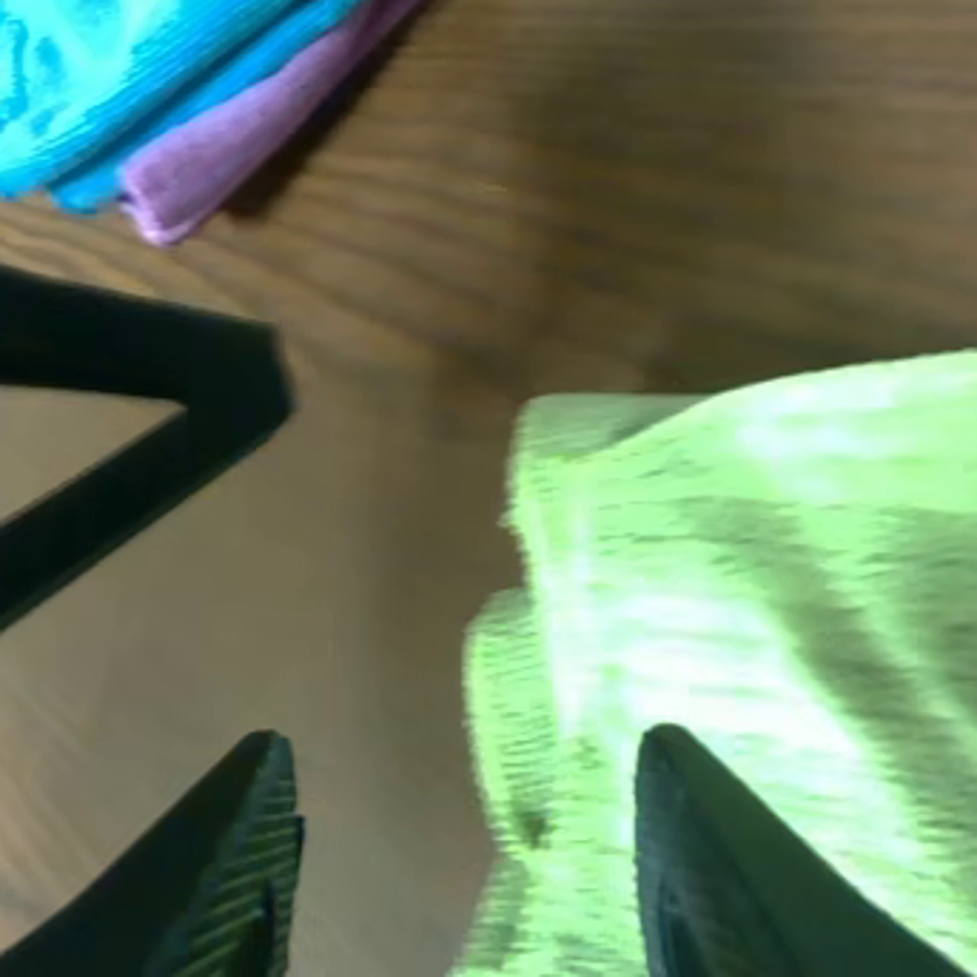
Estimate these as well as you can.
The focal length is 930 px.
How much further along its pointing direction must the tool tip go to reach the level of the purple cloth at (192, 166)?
around 216 millimeters

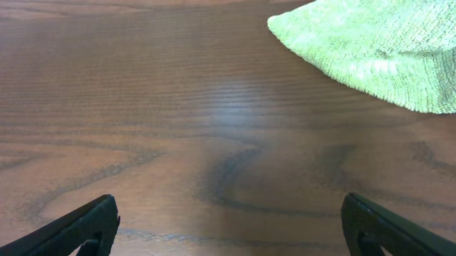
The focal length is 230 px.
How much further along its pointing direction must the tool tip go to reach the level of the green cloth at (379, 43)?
around 154 millimeters

